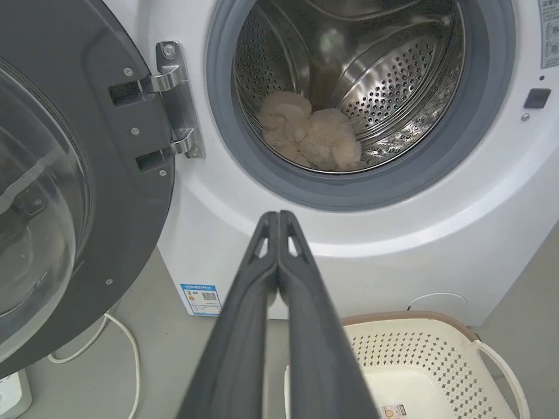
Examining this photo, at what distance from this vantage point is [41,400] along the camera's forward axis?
0.536 meters

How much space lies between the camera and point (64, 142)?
0.258 m

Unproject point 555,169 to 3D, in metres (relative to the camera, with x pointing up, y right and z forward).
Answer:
(0.049, 0.337, 0.327)

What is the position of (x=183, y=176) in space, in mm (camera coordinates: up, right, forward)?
(45, -135, 396)

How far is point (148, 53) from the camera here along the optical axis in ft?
0.998

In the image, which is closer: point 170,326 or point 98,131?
point 98,131

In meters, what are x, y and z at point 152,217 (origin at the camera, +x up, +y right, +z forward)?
(-0.010, -0.156, 0.350)

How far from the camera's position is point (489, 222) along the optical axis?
387 millimetres

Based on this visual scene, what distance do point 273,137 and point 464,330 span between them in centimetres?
50.2

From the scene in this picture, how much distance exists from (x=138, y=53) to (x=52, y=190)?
0.511 ft

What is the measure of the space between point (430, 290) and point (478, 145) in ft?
0.881

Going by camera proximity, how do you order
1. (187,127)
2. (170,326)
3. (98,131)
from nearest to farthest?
(98,131) < (187,127) < (170,326)

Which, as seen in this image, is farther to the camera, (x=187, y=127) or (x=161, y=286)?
(x=161, y=286)

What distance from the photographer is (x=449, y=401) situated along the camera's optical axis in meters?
0.471

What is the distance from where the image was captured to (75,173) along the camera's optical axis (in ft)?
0.895

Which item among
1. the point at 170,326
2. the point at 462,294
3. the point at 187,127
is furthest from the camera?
the point at 170,326

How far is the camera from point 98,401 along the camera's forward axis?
0.530 m

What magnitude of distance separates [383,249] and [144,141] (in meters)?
0.366

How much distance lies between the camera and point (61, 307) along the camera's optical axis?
0.329 metres

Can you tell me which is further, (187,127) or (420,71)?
(420,71)

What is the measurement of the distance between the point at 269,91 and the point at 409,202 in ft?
1.222

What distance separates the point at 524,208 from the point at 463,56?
21.7cm

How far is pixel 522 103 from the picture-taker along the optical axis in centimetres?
30.5
